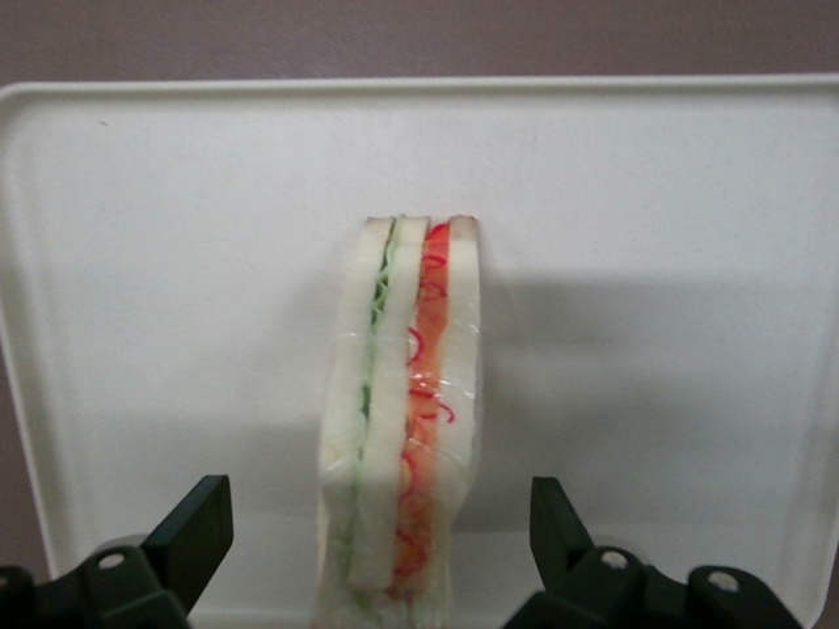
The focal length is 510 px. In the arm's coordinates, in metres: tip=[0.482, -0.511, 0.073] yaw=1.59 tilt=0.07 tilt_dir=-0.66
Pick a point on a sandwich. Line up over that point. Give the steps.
Sandwich: pixel (404, 418)
Spot straight below the gripper: (385, 484)
Error right in the image ≈ 0.007 m
Error up in the image ≈ 0.024 m
Image right, in the arm's axes = (cos(yaw), sin(yaw)) = (cos(1.59), sin(1.59)) = (-0.019, 1.000)
Image up, in the arm's axes = (-sin(yaw), cos(yaw)) = (-1.000, -0.019)
Move = error right * image right + error up * image up = 0.007 * (-0.019, 1.000) + 0.024 * (-1.000, -0.019) = (-0.024, 0.007) m
Goal = tip + move = (0.482, -0.511) + (-0.024, 0.007) = (0.458, -0.504) m
Length of the move = sqrt((-0.024)^2 + 0.007^2) = 0.025 m
Lined up already (within 0.02 m)? 0.025 >= 0.02, so no
